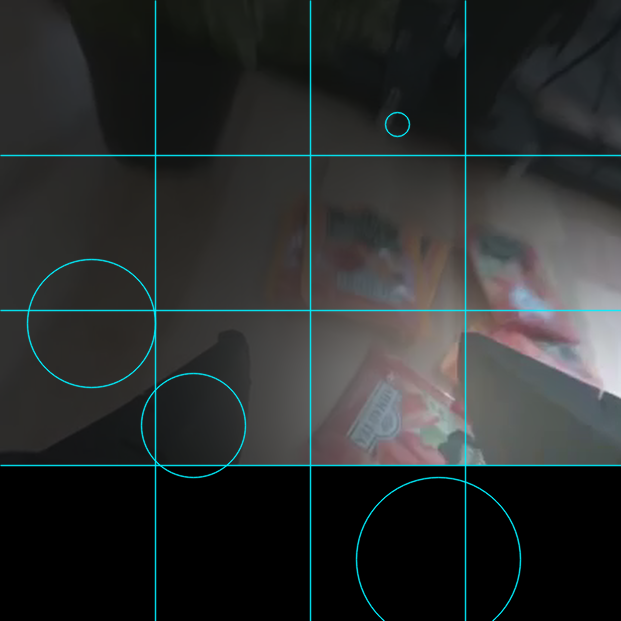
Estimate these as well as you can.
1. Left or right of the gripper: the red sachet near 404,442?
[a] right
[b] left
a
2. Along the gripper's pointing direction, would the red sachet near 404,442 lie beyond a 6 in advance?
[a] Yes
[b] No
b
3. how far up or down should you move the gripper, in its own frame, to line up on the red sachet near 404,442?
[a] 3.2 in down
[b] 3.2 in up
a
